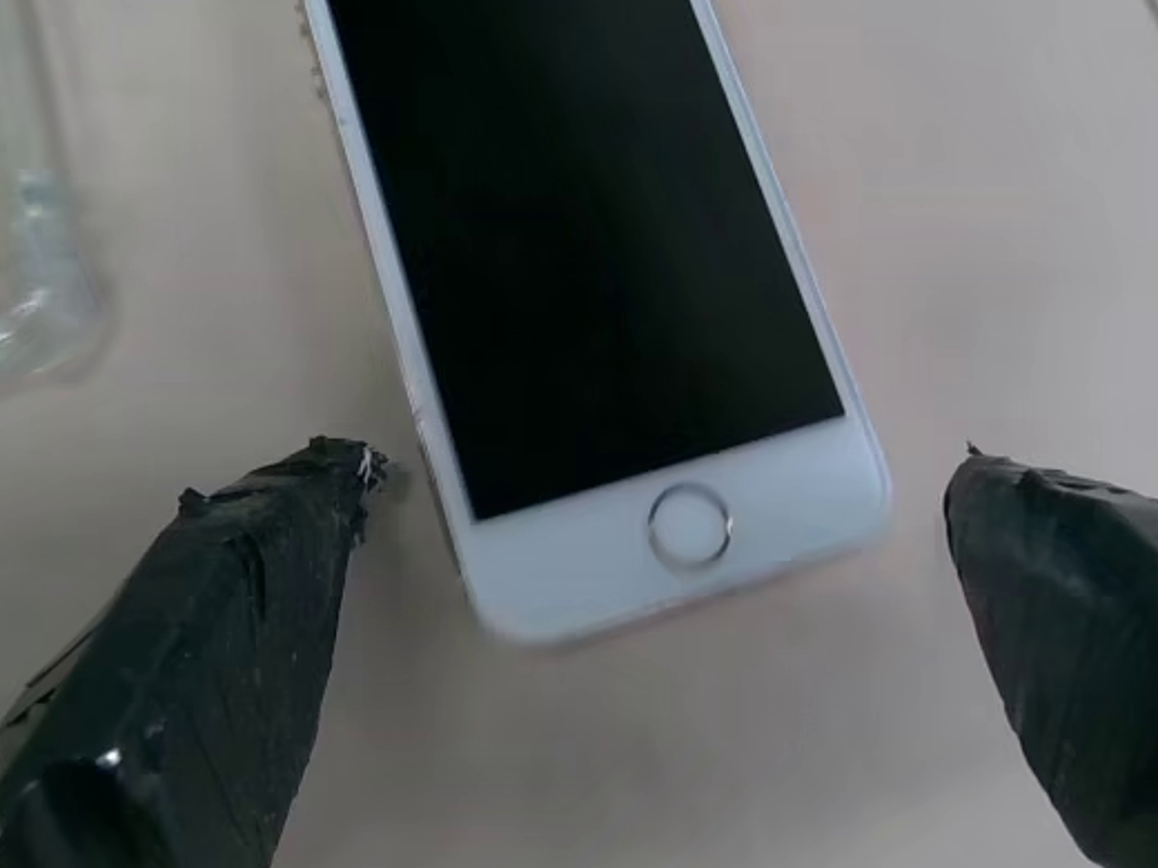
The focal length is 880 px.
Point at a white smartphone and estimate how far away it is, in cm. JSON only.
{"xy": [649, 435], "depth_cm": 10.9}
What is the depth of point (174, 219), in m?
0.117
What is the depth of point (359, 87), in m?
0.116
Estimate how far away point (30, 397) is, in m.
0.109
